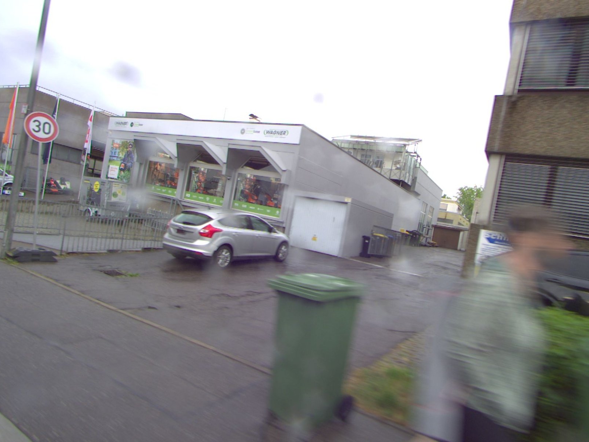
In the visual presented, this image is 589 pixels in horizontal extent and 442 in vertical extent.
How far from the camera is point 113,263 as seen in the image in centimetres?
889

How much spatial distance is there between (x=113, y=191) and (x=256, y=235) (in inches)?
529

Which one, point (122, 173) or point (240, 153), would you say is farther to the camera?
point (122, 173)

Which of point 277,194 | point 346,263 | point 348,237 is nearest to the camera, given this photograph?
point 346,263

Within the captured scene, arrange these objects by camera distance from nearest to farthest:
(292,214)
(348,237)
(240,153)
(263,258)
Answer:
(263,258), (348,237), (292,214), (240,153)

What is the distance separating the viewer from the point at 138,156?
72.4 feet

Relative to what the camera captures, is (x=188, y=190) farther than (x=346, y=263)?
Yes

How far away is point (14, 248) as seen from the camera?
32.1 ft

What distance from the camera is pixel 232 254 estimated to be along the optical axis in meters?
9.65

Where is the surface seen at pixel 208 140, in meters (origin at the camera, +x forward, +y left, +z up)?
(19.52, 4.51, 4.04)

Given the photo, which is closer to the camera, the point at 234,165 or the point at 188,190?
the point at 234,165

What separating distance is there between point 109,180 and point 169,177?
3560 mm

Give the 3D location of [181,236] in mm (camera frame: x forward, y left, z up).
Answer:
(9249, 2821, -383)

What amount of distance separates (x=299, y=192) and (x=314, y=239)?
2.10 m

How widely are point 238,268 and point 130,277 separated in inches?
107

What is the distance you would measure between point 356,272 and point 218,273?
4.71m

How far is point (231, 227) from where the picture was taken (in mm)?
9646

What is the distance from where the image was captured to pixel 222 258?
9.35 metres

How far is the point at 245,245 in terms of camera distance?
33.0ft

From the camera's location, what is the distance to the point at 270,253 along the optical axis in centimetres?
1106

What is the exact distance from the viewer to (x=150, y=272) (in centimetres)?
865

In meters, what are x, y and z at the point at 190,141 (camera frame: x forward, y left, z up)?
(18.32, 5.11, 3.74)

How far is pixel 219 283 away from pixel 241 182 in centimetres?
1166
